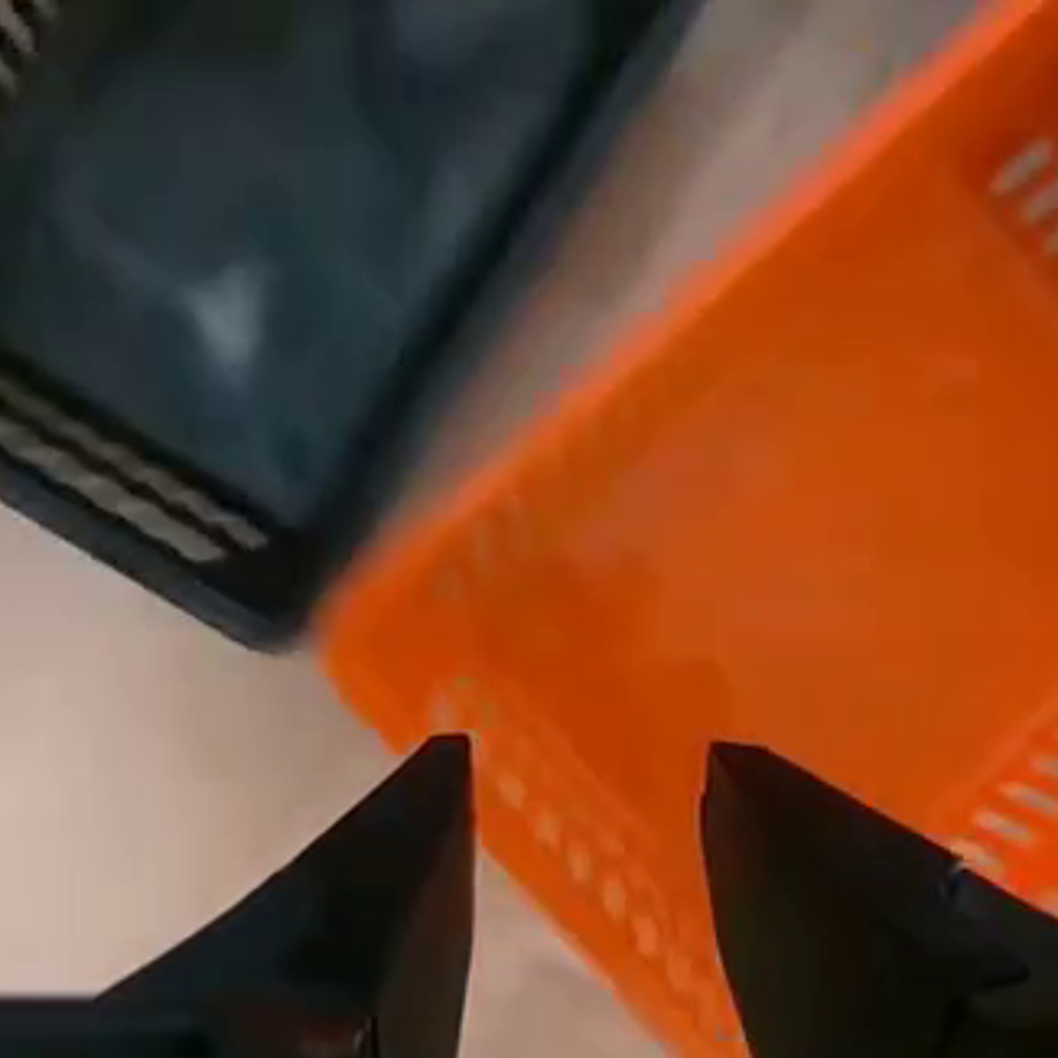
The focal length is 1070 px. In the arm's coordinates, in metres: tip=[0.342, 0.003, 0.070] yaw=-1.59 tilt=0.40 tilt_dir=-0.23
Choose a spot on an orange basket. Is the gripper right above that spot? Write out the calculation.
Orange basket: at (997, 558)
Spot straight below the gripper: (527, 715)
Error right in the picture ~ 0.085 m
Error up in the picture ~ 0.028 m
Picture right, in the arm's axes = (cos(yaw), sin(yaw)) = (cos(-1.59), sin(-1.59)) = (-0.019, -1.000)
Picture up, in the arm's axes = (-sin(yaw), cos(yaw)) = (1.000, -0.019)
Move = error right * picture right + error up * picture up = 0.085 * (-0.019, -1.000) + 0.028 * (1.000, -0.019) = (0.026, -0.086) m
Target = tip + move = (0.342, 0.003) + (0.026, -0.086) = (0.368, -0.083) m
Length of the move = sqrt(0.026**2 + (-0.086)**2) = 0.090 m
Lined up (within 0.02 m)? 0.090 >= 0.02, so no
